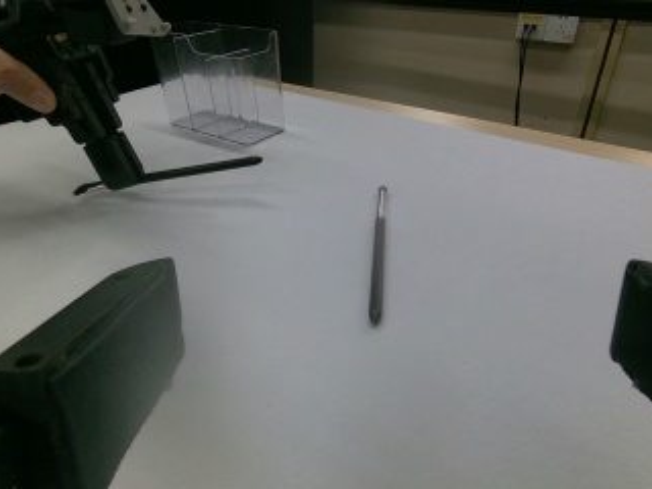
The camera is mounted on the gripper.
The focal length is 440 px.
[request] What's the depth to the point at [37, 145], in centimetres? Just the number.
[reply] 47.5
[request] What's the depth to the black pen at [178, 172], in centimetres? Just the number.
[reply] 37.3
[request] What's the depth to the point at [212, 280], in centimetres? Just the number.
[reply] 27.6
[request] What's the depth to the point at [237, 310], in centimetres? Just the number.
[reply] 25.2
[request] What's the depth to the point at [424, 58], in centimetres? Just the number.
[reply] 155.7
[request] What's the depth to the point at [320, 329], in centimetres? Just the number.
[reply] 23.6
